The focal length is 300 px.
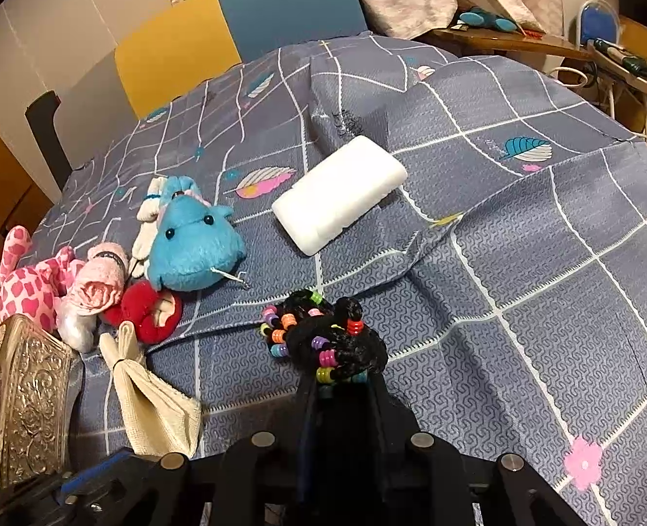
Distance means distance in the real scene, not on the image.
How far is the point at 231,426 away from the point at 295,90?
461mm

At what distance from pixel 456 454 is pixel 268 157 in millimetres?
344

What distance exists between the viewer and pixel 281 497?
0.182 ft

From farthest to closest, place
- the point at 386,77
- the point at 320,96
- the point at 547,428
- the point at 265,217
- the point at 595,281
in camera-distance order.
the point at 386,77 > the point at 320,96 > the point at 265,217 > the point at 595,281 > the point at 547,428

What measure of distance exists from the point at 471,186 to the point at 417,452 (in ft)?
0.726

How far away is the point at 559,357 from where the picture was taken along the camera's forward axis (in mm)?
125

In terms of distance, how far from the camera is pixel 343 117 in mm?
333

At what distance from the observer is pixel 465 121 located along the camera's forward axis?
10.62 inches

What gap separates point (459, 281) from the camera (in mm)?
174

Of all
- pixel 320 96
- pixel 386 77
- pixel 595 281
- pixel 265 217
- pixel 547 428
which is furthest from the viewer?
pixel 386 77

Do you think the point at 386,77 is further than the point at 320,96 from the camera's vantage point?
Yes

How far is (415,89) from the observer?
282mm

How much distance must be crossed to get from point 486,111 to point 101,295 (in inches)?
16.94

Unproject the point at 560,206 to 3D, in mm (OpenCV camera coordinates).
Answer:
(187, -53, 182)

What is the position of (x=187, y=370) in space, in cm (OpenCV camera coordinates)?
(-9.8, 7.3, 18.8)

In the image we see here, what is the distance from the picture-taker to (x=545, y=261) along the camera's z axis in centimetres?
16.5

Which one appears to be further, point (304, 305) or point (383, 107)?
point (383, 107)

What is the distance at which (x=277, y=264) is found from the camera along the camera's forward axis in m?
0.227

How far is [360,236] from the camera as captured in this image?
8.26 inches

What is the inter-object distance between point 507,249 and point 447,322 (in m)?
0.075

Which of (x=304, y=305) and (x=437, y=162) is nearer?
(x=304, y=305)

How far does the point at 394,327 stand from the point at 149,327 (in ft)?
0.583

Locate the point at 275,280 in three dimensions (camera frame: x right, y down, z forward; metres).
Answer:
(-0.035, 0.012, 0.217)
